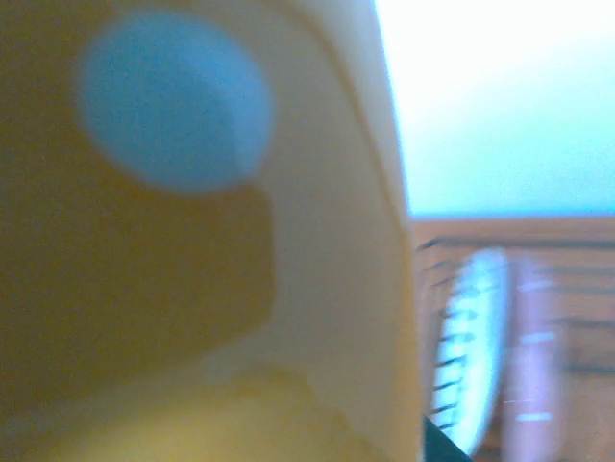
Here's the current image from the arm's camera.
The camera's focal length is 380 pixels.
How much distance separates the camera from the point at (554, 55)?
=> From where the picture was taken, the point at (554, 55) is about 0.422 m away.
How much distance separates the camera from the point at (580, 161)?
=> From where the picture was taken, the point at (580, 161) is about 0.503 m away.
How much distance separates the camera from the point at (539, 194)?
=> From where the picture was taken, the point at (539, 194) is about 0.556 m away.
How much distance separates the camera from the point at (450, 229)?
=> From where the picture was taken, the point at (450, 229) is about 0.602 m away.
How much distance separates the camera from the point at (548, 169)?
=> From where the picture was taken, the point at (548, 169) is about 0.525 m away.
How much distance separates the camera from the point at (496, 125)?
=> From where the picture was taken, the point at (496, 125) is about 0.499 m away.
